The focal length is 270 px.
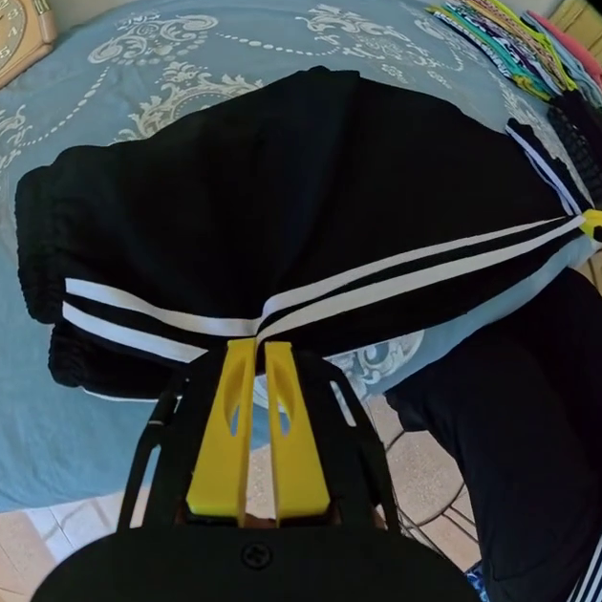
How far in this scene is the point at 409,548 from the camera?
41 mm

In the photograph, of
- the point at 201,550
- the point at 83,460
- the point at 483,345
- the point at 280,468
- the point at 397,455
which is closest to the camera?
the point at 201,550

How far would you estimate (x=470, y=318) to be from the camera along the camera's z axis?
281 mm

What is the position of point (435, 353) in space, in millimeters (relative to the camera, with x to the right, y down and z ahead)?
(149, 51, 276)

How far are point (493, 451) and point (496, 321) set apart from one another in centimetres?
16.1

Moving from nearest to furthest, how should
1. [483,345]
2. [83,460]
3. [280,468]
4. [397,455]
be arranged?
[280,468]
[83,460]
[483,345]
[397,455]

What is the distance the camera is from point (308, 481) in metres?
0.061

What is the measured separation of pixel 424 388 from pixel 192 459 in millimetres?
370

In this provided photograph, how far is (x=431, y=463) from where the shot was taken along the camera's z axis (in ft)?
2.830

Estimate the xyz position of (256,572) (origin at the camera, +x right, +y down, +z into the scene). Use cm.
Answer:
(-0.7, 5.2, 3.4)

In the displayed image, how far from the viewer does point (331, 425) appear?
79 millimetres

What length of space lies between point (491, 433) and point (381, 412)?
0.648 meters

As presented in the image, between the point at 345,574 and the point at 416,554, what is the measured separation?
1.7cm

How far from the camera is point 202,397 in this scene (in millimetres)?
84

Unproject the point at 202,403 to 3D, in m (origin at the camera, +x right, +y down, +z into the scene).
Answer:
(-0.033, 0.034, 0.081)

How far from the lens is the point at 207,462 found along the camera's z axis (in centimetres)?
6.2

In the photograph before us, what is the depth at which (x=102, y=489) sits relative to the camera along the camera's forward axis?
176 millimetres

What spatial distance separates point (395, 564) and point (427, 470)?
43.82 inches

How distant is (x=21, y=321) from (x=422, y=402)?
1.739ft

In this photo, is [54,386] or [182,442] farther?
[54,386]

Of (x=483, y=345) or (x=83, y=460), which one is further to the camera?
(x=483, y=345)

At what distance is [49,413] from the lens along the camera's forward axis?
0.177m
